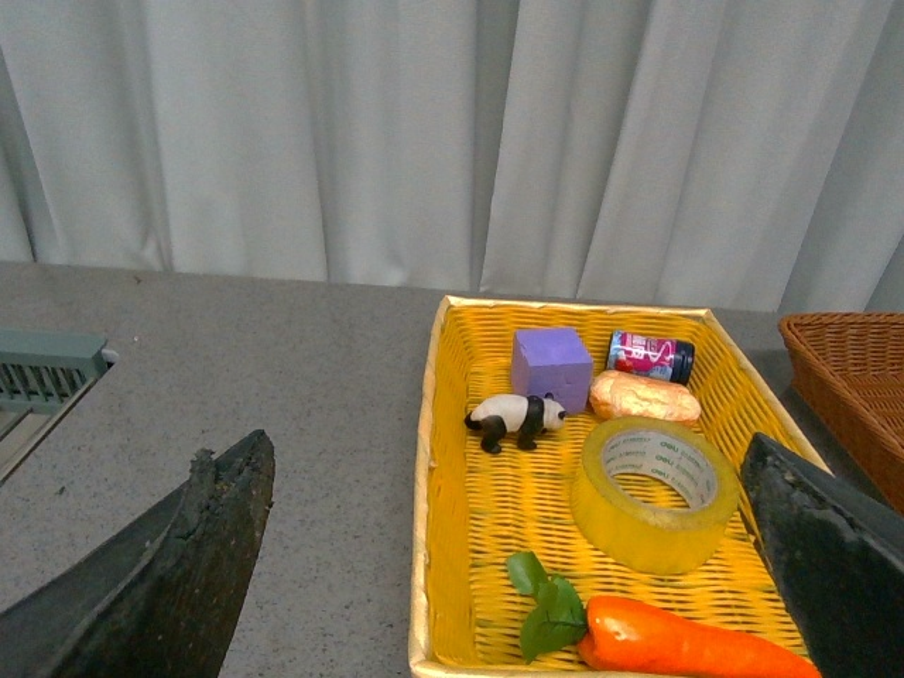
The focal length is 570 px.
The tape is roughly 10.2 centimetres across.
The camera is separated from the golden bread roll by 48.8 centimetres.
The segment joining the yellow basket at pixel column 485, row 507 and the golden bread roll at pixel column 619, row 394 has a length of 15.6 centimetres.
